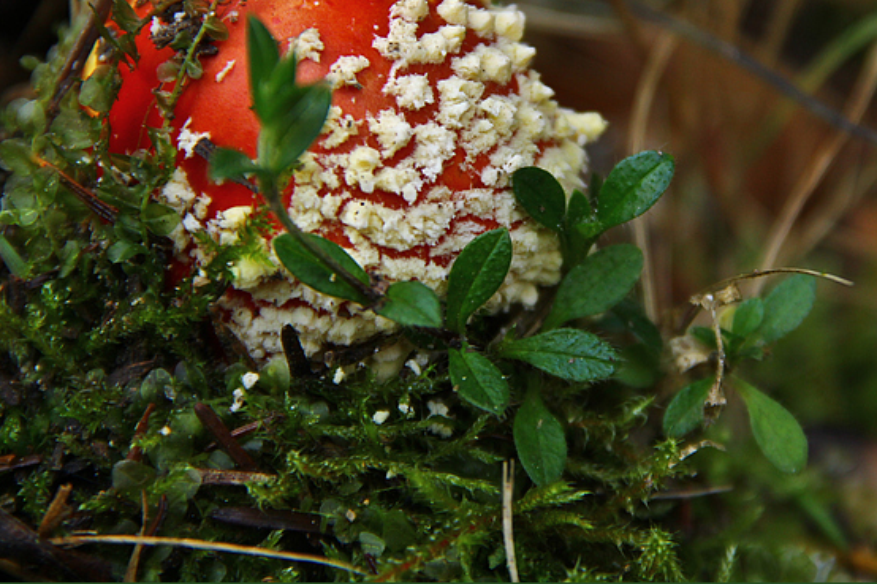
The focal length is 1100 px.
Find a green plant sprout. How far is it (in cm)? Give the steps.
Position in the image: (469, 268)
Edge pixels: (254, 109), (615, 356)
Apparent size = sqrt((615 - 254)**2 + (356 - 109)**2) = 437 px
True size ~ 4.5 cm
Distance from the camera = focal length * true size / apparent size = 1100 * 4.5 / 437 = 11.3 cm
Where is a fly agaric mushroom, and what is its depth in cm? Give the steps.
Position in the image: (374, 133)
Edge pixels: (122, 67), (578, 181)
Apparent size = sqrt((578 - 122)**2 + (181 - 67)**2) = 470 px
True size ~ 5.0 cm
Distance from the camera = focal length * true size / apparent size = 1100 * 5.0 / 470 = 11.7 cm
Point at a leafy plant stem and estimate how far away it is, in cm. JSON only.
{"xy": [214, 3], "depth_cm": 11.8}
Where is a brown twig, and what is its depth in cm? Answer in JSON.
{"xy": [100, 15], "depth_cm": 12.5}
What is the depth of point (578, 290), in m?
0.121
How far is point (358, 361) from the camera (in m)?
0.119
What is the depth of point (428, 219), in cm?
11.6
